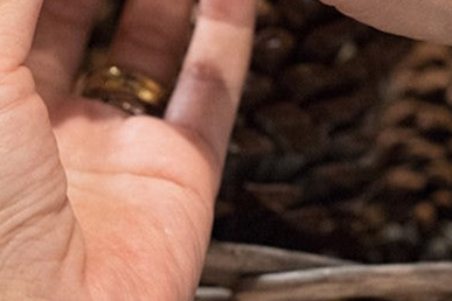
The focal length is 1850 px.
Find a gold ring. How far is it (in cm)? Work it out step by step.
Pixel: (125, 90)
Endpoints: (81, 78), (167, 100)
Size in the image = √((167 − 81)² + (100 − 78)²) = 89 px
Real size ≈ 2.1 cm
Distance from the camera = focal length × real size / size in the image = 1850 × 2.1 / 89 = 43.7 cm
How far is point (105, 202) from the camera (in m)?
0.407
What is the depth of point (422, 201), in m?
0.471
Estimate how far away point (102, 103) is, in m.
0.432
